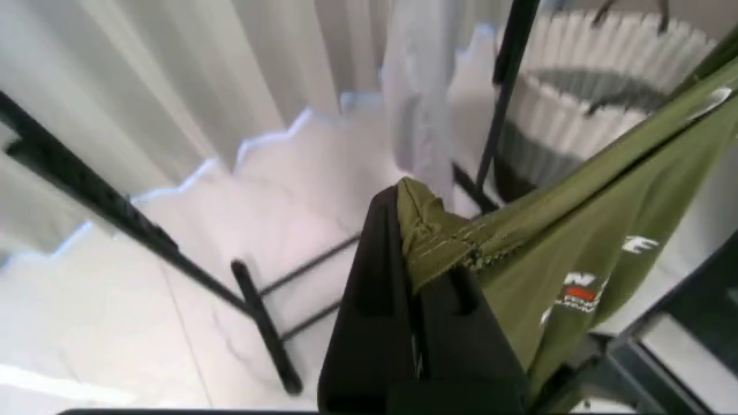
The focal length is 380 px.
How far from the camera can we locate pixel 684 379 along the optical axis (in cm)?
41.0

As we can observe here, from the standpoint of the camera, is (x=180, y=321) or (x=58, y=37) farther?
(x=180, y=321)

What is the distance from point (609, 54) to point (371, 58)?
2.244 feet

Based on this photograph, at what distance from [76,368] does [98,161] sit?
56.0 centimetres

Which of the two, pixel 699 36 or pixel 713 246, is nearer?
pixel 699 36

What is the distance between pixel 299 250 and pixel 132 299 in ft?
1.620

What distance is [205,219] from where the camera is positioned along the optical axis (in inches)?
46.59

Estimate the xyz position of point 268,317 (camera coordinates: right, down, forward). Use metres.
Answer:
(-0.257, 0.286, 0.983)

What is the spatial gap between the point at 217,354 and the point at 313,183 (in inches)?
22.28

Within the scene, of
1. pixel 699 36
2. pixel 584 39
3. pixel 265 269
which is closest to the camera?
pixel 699 36

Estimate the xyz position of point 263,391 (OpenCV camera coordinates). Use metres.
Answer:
(-0.250, 0.446, 0.910)

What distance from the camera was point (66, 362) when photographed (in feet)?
3.237

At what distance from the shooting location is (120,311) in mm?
1045

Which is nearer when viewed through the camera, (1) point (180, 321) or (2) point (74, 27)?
(2) point (74, 27)

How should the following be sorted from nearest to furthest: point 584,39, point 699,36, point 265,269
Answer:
1. point 699,36
2. point 584,39
3. point 265,269

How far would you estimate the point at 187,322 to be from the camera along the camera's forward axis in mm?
1016

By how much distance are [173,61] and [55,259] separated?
73.0 cm

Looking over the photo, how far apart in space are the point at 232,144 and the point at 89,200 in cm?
82.3

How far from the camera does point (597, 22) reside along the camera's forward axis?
0.852 metres

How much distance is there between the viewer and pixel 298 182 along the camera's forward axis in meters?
1.227

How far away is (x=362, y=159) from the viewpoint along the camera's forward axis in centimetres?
125.1

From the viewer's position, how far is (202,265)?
1.101 metres

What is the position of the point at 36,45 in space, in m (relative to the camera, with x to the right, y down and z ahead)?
(-0.697, -0.346, 0.784)
